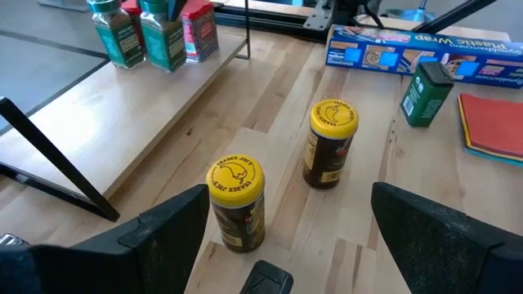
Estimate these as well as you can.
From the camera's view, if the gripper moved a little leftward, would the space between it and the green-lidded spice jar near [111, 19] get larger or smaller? Smaller.
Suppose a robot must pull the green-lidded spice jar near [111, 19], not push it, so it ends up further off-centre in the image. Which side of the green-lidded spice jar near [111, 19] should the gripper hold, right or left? Left.
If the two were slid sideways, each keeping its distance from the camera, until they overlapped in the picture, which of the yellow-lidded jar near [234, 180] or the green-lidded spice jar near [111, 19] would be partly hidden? The green-lidded spice jar.
